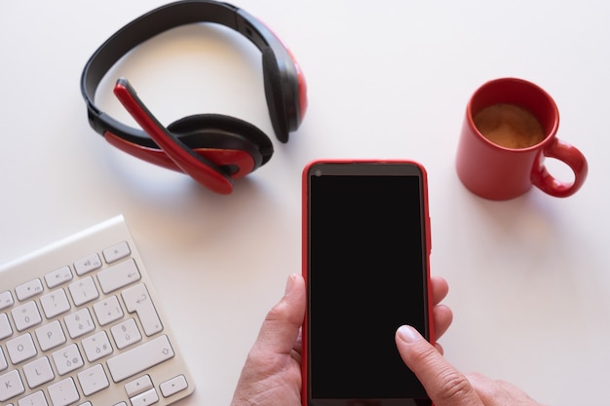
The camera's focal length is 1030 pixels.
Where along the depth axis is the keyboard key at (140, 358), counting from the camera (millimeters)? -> 728 millimetres.
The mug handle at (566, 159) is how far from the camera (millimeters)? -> 715 millimetres.
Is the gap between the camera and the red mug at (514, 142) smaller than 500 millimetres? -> No.
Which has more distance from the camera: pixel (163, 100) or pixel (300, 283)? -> Pixel (163, 100).
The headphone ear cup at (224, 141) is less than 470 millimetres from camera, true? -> No.
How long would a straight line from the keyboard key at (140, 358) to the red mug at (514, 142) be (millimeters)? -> 309 millimetres.
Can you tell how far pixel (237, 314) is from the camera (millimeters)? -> 747 millimetres.
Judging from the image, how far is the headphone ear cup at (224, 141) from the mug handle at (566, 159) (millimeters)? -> 240 millimetres.
